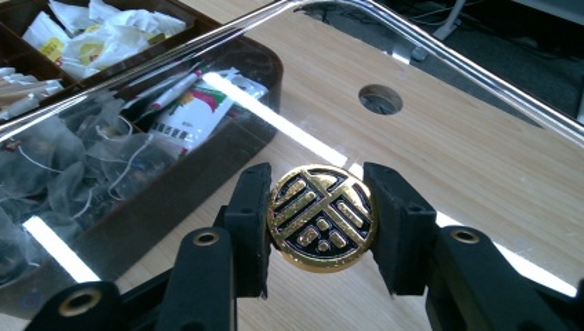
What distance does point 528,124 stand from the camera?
0.330m

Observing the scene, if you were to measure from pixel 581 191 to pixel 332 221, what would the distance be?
330 millimetres

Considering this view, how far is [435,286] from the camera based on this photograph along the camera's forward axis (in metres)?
0.070

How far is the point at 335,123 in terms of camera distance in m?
0.306

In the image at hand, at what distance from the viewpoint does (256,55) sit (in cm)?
27.4

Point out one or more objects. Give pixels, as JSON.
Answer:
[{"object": "clear lid", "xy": [207, 104]}]

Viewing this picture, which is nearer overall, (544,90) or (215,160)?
(215,160)

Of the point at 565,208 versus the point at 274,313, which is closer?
the point at 274,313

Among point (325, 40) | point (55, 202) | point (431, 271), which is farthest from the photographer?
point (325, 40)

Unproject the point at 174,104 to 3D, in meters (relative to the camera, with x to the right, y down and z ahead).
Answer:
(-0.097, -0.052, 0.247)

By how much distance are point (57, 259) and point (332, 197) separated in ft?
0.491

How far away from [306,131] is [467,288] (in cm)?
24.9

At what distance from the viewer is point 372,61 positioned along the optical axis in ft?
1.232

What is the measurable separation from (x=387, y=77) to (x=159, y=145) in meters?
0.274

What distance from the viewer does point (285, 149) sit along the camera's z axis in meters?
0.280

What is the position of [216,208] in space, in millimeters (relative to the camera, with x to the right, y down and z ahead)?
(-59, 34, 240)

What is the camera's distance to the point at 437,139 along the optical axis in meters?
0.305

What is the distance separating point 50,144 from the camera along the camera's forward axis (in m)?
0.193
